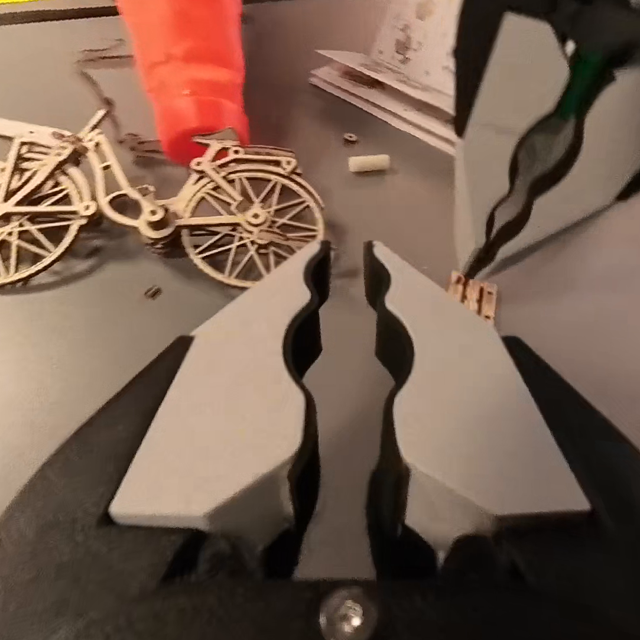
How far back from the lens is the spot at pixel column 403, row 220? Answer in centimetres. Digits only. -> 28
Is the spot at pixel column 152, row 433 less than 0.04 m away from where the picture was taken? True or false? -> False.
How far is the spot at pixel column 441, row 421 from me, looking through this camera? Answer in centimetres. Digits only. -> 8
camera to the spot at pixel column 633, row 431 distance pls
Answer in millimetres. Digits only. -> 203
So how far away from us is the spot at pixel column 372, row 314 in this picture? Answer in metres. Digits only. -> 0.23
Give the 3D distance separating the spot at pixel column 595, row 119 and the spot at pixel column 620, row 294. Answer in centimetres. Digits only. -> 16
